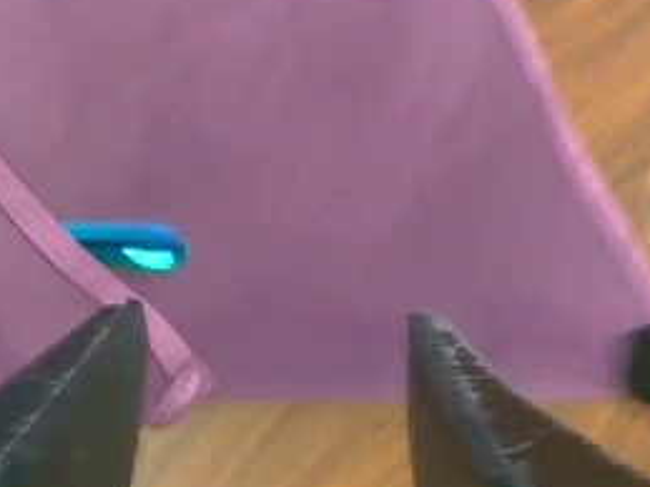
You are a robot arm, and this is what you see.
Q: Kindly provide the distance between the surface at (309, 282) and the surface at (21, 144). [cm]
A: Roughly 9.1 centimetres in a straight line.
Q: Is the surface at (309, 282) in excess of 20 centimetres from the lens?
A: Yes
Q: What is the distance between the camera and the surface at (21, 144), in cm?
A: Maybe 23.1 centimetres.
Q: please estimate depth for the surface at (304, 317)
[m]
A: Approximately 0.280 metres.
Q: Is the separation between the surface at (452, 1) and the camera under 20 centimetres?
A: No
